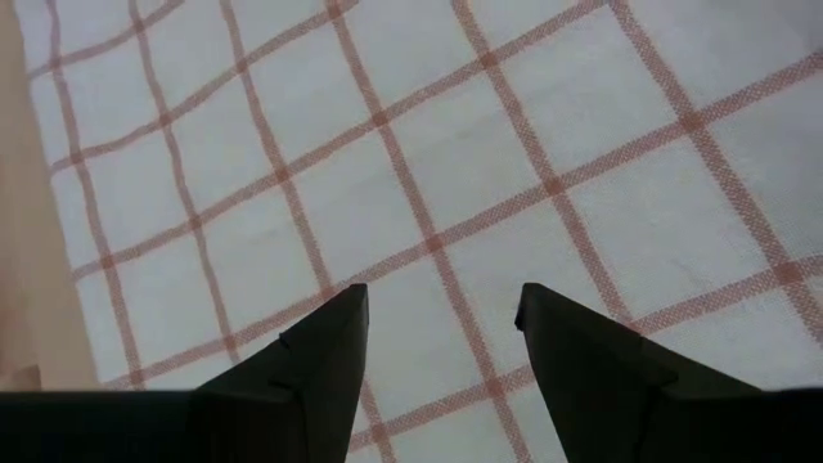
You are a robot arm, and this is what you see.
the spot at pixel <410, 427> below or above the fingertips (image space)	Below.
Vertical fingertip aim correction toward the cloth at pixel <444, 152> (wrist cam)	Up.
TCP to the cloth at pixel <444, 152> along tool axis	97mm.
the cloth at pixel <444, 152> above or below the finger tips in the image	Above.
